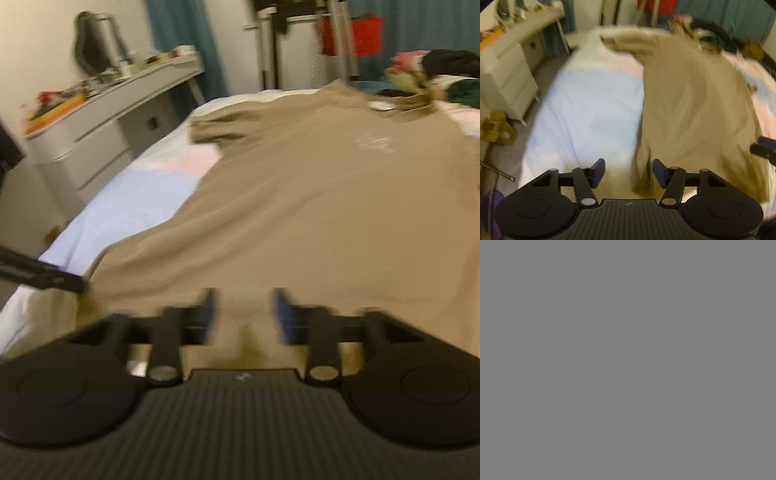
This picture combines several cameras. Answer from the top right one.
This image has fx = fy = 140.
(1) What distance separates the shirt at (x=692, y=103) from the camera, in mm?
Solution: 341 mm.
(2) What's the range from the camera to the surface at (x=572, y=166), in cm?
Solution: 22.9 cm.
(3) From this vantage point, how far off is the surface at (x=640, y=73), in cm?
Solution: 39.0 cm.
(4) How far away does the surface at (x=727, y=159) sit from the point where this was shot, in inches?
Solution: 10.2 in.
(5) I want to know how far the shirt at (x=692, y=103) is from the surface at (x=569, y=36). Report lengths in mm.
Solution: 1447 mm.
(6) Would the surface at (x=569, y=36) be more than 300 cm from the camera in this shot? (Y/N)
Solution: N.
